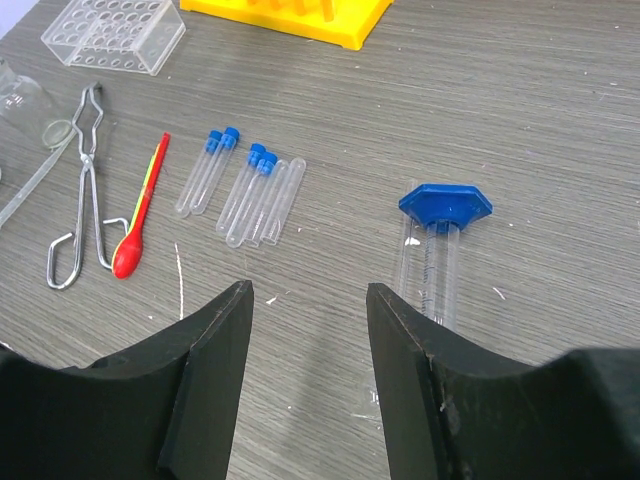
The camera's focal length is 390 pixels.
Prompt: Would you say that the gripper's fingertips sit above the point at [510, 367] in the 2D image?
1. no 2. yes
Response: 2

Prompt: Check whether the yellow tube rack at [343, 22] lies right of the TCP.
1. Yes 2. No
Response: 1

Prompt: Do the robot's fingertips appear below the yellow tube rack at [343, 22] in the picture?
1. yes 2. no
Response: 1

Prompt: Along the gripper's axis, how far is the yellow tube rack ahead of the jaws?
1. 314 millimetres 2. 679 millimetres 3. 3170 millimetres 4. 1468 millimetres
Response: 1

